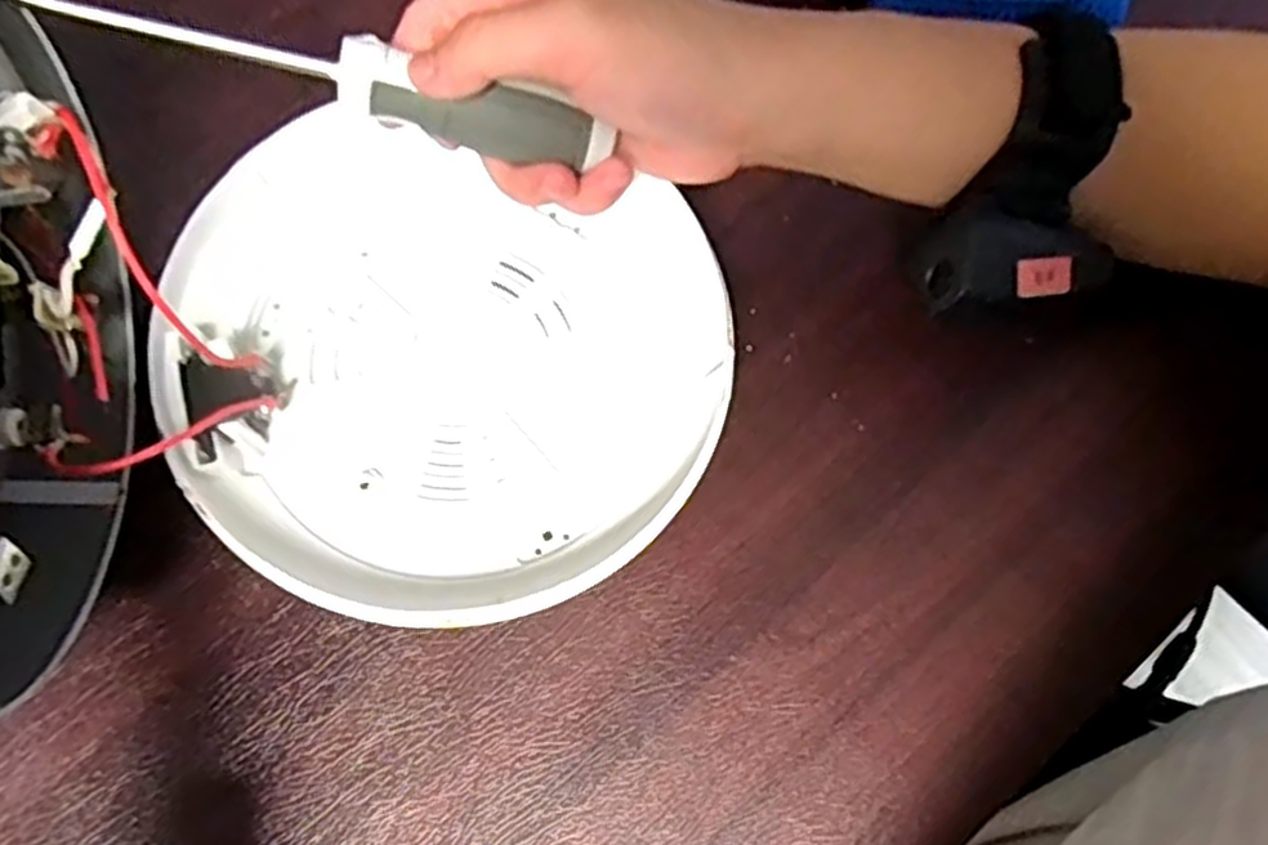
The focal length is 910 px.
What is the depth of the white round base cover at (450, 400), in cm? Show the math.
Edges: (161, 290), (727, 290)
True span ≈ 21.1 cm
Span in the image = 727 − 161 = 566 px
Distance = focal length × true span ÷ span in the image = 910 × 21.1 ÷ 566 = 33.9 cm
